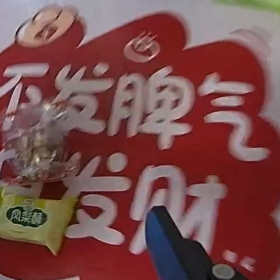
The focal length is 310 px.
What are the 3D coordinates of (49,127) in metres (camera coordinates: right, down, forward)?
(-0.077, -0.011, 0.251)

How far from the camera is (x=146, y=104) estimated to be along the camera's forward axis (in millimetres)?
275

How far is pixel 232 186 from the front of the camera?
0.780ft

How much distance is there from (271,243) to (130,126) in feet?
0.514

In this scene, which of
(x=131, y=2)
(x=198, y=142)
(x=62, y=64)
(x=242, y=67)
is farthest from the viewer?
(x=131, y=2)

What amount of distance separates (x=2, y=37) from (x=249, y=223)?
1.116 ft

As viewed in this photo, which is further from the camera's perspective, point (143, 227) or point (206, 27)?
point (206, 27)

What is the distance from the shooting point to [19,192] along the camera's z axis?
0.807ft

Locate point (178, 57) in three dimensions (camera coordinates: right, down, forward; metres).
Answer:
(0.040, -0.081, 0.294)

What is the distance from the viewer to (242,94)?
270 mm

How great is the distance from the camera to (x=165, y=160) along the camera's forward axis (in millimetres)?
253

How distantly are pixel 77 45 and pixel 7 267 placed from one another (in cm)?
23.4

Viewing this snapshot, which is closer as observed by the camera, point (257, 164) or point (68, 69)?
point (257, 164)

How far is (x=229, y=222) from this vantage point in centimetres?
22.7

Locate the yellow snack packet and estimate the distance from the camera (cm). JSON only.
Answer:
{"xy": [31, 218], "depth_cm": 22.3}

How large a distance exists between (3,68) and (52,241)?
0.673 feet

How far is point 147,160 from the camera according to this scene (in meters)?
0.254

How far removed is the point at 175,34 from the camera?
306mm
